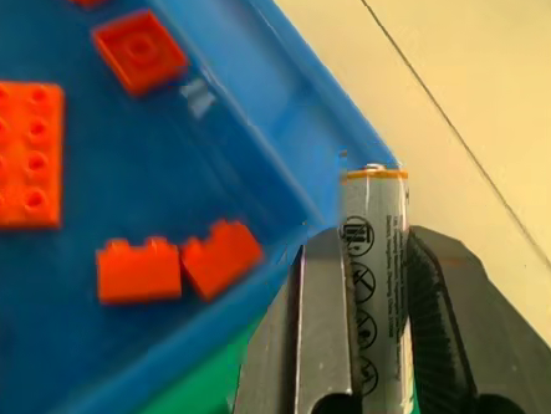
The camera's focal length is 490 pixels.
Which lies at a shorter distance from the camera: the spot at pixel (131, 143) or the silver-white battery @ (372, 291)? silver-white battery @ (372, 291)
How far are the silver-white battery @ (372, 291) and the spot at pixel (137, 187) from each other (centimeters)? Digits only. 14.1
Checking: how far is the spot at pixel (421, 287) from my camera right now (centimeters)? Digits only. 8.3
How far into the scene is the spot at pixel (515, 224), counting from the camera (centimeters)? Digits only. 26.1
